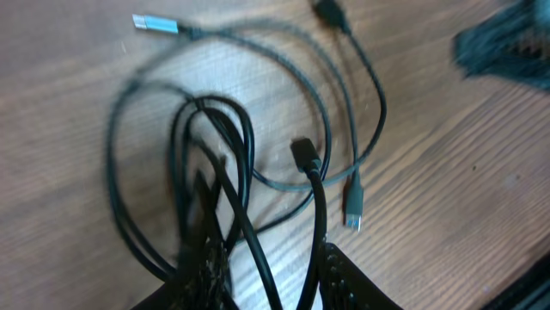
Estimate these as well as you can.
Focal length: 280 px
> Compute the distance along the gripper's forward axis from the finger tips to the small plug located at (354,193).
132mm from the fingertips.
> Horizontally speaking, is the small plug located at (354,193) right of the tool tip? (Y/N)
Y.
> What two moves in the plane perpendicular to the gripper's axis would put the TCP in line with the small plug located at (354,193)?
It's 68mm to the right and 63mm down.
